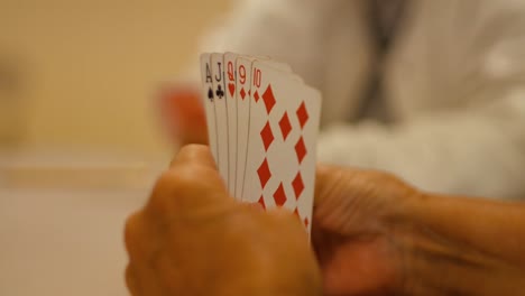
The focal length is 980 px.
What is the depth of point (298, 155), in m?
0.52
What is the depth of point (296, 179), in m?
0.52
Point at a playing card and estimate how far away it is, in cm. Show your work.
Position in the image: (281, 140)
Opposite edges: (276, 68), (307, 230)
Span in the image = sqrt((307 - 276)**2 + (230 - 68)**2) = 165 px
True span ~ 8.4 cm
Depth = focal length * true span / span in the image = 980 * 8.4 / 165 = 49.9 cm
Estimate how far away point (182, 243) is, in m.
0.42
